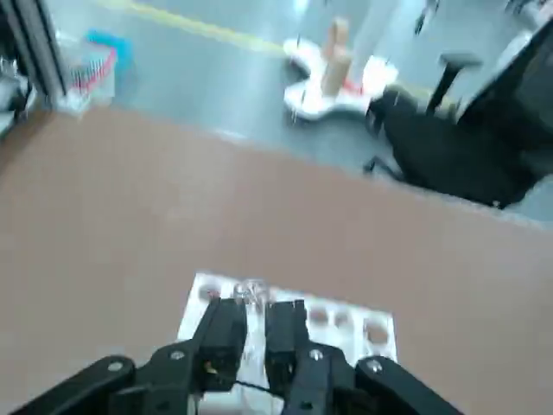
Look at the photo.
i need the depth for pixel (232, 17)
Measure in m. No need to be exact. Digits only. 2.61
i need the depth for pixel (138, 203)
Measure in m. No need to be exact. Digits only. 0.49
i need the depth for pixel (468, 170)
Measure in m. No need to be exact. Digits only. 1.29
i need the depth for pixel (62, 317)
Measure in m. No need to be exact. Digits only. 0.38
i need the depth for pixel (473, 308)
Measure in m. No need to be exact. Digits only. 0.53
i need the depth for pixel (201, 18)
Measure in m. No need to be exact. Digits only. 2.49
